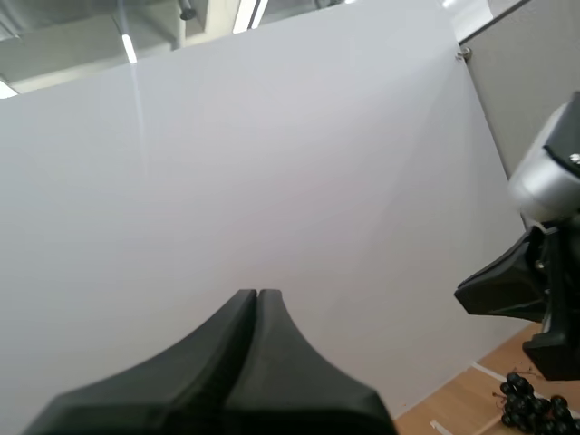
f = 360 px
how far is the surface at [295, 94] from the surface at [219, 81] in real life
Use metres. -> 0.138 metres.
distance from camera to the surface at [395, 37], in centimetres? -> 71.4 centimetres.
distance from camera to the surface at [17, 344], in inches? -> 20.2 inches.
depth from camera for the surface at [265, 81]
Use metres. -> 0.630 metres.
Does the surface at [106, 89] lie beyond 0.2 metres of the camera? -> Yes.
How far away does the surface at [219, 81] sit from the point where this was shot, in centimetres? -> 60.5 centimetres.
